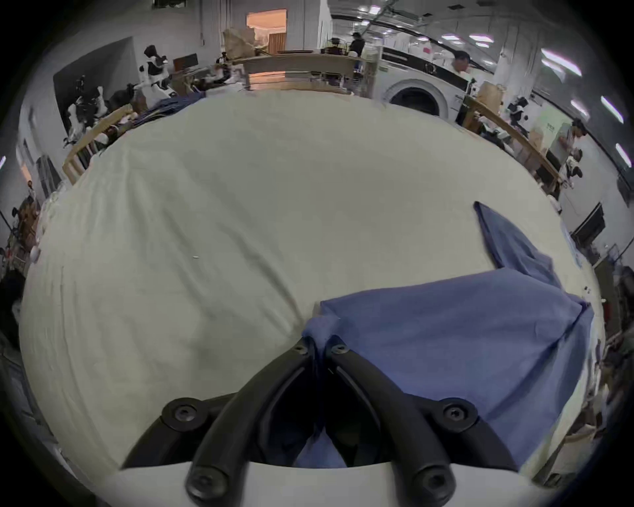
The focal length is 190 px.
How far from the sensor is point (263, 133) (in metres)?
0.262

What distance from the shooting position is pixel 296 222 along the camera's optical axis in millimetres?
164

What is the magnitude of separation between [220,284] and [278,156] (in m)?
0.178

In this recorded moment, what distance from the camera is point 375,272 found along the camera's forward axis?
0.144 meters

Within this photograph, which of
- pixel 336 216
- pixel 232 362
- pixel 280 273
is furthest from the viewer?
pixel 336 216

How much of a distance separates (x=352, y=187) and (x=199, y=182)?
0.181 metres

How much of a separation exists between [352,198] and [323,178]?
43 mm

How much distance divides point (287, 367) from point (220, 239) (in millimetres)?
119

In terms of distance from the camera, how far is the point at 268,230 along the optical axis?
0.157 meters

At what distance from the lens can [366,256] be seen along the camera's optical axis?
0.151 metres

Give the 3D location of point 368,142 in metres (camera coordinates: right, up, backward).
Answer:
(0.084, 0.185, -0.269)

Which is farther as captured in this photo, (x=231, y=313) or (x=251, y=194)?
(x=251, y=194)

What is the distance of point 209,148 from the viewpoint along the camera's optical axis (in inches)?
9.20

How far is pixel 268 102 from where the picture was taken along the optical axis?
0.392 m

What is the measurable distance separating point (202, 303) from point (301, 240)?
3.67 inches

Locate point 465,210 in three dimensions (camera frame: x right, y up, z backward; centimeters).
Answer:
(20.7, 6.1, -20.5)

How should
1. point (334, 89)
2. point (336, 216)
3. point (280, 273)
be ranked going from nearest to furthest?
1. point (280, 273)
2. point (336, 216)
3. point (334, 89)

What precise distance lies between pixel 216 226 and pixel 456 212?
27.8cm

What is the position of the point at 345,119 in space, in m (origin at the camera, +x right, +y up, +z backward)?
(0.060, 0.282, -0.328)

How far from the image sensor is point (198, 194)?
0.577 ft

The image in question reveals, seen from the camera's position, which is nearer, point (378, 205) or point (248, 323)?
point (248, 323)

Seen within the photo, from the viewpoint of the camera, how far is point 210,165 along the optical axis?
20.5cm

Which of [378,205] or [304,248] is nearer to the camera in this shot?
[304,248]
